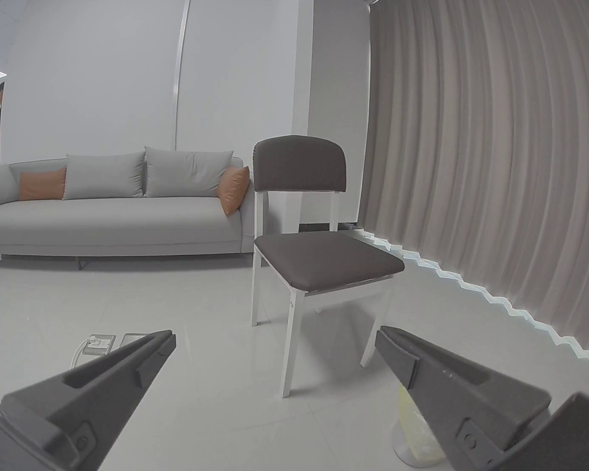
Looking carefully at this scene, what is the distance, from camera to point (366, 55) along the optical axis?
2.092m

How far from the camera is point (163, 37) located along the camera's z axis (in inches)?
51.83

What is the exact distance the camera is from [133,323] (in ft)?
2.578

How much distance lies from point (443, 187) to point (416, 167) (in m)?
0.338

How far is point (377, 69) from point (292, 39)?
4.608ft

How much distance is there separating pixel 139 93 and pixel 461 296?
3.001m

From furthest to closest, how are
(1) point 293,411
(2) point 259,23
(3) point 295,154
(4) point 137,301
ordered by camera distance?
(2) point 259,23
(4) point 137,301
(3) point 295,154
(1) point 293,411

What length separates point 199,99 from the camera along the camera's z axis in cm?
164.0

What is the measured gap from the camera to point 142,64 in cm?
133.8

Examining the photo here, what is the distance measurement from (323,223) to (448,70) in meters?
1.933

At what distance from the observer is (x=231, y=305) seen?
1.059m

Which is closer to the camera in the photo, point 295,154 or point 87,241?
point 295,154

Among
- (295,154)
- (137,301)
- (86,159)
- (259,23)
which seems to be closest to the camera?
(295,154)

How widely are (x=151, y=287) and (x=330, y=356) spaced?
1003 mm

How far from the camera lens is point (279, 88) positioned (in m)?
1.418

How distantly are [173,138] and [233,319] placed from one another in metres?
1.635

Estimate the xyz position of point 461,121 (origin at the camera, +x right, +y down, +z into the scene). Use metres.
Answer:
(1.364, -0.883, 1.404)

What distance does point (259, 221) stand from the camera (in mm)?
808

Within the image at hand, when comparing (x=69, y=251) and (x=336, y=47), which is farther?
(x=336, y=47)

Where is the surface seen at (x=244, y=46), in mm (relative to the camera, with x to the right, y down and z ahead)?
(-424, -1766, 1606)

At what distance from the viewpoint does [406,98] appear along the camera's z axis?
5.925 feet

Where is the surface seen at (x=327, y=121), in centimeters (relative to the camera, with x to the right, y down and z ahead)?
(36.6, -119.3, 214.7)

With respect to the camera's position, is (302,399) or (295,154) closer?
(302,399)
